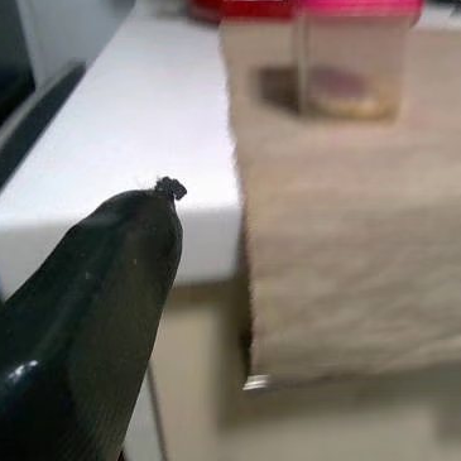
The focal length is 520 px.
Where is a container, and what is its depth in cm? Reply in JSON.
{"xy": [353, 19], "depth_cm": 24.6}
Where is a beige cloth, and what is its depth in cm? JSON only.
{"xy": [380, 272], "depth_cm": 21.0}
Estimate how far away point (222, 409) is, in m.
0.268
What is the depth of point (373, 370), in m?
0.227
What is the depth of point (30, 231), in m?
0.189
